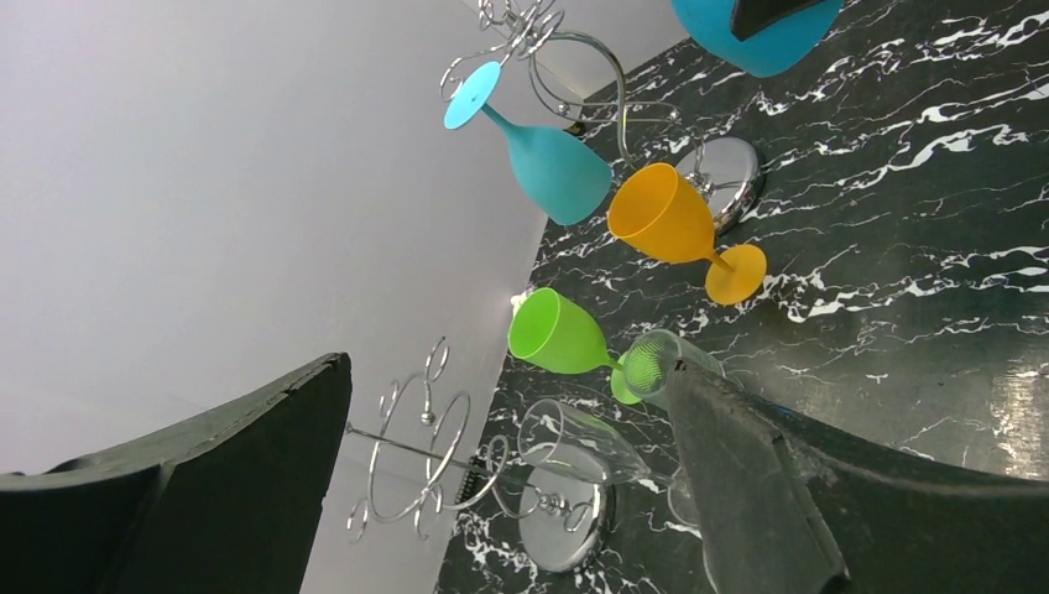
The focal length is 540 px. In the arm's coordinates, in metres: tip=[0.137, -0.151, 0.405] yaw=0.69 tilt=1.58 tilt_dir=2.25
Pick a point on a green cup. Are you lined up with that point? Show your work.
Green cup: at (556, 339)
Spot straight below the gripper: (966, 589)
Offset right in the image: about -0.208 m
Offset up in the image: about 0.246 m
Image right, in the arm's axes = (cos(yaw), sin(yaw)) = (cos(0.69), sin(0.69)) = (0.771, 0.637)
Image up, in the arm's axes = (-sin(yaw), cos(yaw)) = (-0.637, 0.771)
Move = offset right * image right + offset up * image up = -0.208 * (0.771, 0.637) + 0.246 * (-0.637, 0.771) = (-0.317, 0.057) m
New position = tip + move = (0.137, -0.151) + (-0.317, 0.057) = (-0.180, -0.094) m
Distance to move = sqrt((-0.317)^2 + 0.057^2) = 0.322 m
Lined up (within 0.02 m)? 0.322 >= 0.02, so no
